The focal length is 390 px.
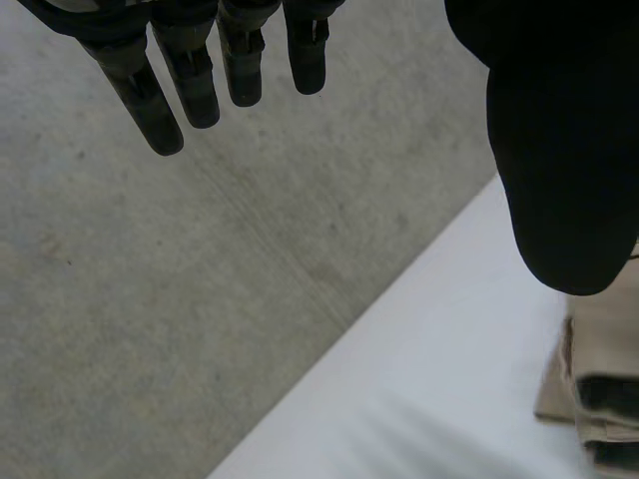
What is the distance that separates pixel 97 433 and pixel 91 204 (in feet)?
1.087

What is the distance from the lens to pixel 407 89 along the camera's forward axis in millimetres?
767

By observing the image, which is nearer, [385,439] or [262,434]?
[385,439]

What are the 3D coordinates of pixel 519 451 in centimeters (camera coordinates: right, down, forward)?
(13.7, 14.4, 26.8)

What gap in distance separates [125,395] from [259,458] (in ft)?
0.717

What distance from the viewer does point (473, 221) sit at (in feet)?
2.253

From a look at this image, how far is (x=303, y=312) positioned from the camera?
0.663 meters

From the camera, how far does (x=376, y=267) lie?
2.339 ft

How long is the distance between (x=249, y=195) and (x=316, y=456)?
1.321ft

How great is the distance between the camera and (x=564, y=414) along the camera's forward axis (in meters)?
0.264

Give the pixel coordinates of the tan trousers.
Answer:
[599, 349]

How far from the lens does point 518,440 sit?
0.275m

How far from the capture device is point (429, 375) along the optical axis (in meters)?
0.406

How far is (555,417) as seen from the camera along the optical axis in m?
0.269

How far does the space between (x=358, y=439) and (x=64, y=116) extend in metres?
0.600

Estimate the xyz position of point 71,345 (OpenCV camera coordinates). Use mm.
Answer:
(-355, 147, 553)

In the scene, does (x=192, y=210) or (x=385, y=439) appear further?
(x=192, y=210)

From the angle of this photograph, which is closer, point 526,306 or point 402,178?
point 526,306
